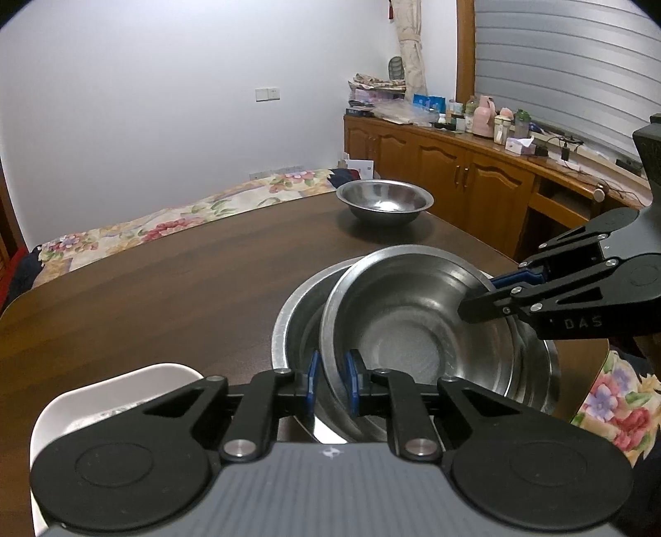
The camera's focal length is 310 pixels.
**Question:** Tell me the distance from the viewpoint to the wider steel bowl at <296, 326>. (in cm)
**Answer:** The camera is 18.1 centimeters from the wider steel bowl at <296, 326>.

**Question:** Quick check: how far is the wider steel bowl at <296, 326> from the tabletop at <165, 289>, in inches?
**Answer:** Just about 7.8 inches.

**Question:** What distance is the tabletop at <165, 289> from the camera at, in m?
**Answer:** About 0.297 meters from the camera.

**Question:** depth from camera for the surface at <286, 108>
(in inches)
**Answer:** It's about 72.8 inches away.

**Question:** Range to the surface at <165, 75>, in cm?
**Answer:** Close to 132.8 centimeters.

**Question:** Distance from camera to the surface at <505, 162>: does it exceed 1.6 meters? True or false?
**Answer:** False.

